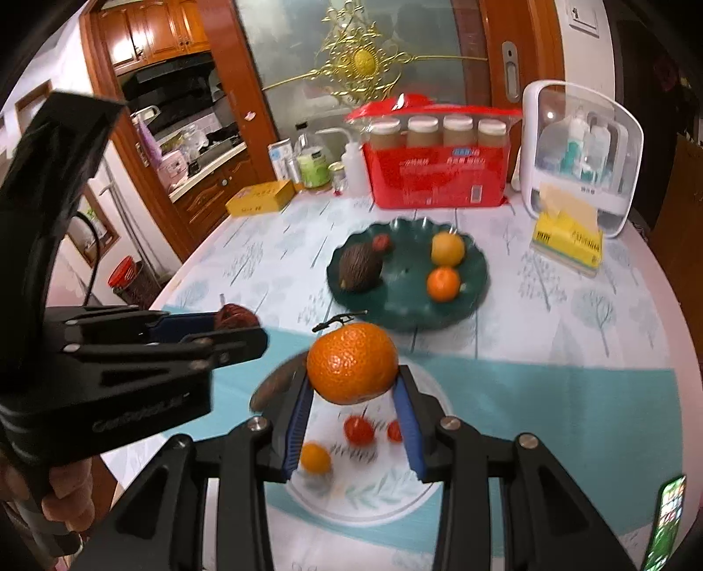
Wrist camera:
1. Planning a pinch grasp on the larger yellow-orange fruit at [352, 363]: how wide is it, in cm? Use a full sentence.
The real-world width of the larger yellow-orange fruit at [352, 363] is close to 3.8 cm.
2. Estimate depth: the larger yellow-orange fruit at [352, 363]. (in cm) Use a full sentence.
The larger yellow-orange fruit at [352, 363] sits 10.2 cm from the camera.
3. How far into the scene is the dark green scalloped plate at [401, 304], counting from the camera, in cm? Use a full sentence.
The camera is separated from the dark green scalloped plate at [401, 304] by 36.6 cm.
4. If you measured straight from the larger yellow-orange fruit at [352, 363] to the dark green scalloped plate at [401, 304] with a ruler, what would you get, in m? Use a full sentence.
Between the larger yellow-orange fruit at [352, 363] and the dark green scalloped plate at [401, 304], the distance is 0.273 m.
